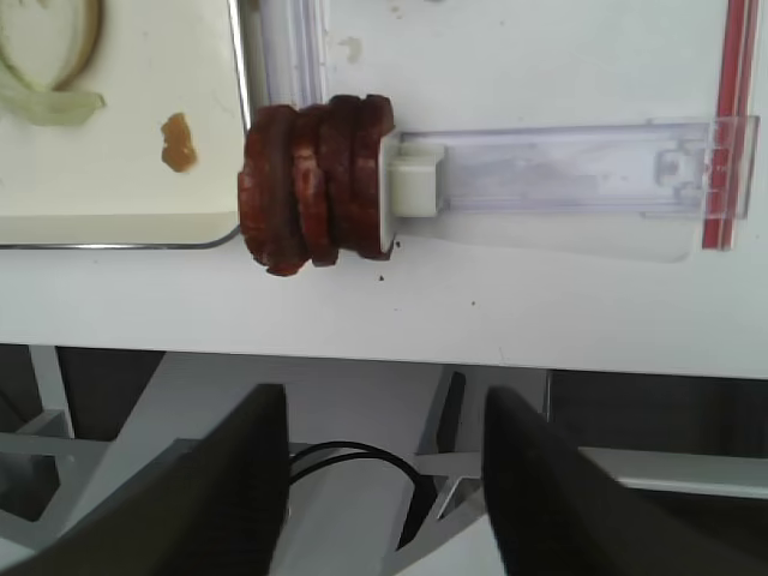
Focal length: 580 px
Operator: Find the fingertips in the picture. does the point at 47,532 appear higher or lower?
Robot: The point at 47,532 is lower in the picture.
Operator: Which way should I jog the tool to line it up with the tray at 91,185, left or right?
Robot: Should be left.
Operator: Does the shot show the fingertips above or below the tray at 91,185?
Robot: In the shot, the fingertips are below the tray at 91,185.
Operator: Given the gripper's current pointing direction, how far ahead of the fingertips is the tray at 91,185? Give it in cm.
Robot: 16.9 cm.
